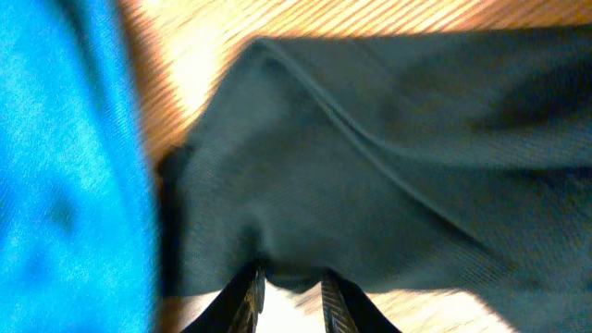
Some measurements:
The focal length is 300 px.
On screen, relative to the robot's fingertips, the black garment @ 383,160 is higher.
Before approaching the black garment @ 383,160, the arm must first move 3 cm to the right and 3 cm up.
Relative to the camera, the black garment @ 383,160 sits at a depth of 9 cm.
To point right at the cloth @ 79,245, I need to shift 7 cm to the left and 1 cm up.
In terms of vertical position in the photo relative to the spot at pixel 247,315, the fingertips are further up.
